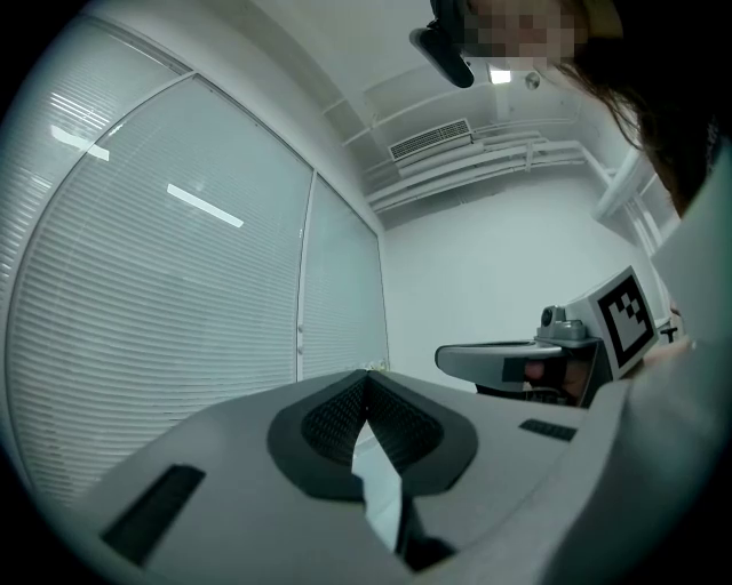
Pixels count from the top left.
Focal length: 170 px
the point at 395,361 camera range - 163 cm
depth reading for the point at 315,302 - 92 cm
the point at 488,147 → the point at 482,226 length - 90 cm
range the point at 490,229 to the point at 315,302 - 200 cm
the point at 456,270 range from camera - 169 cm
straight-line distance the point at 456,270 to the point at 395,361 - 114 cm
depth at the point at 488,147 - 131 cm
sensor-to-point at 482,226 distance - 171 cm
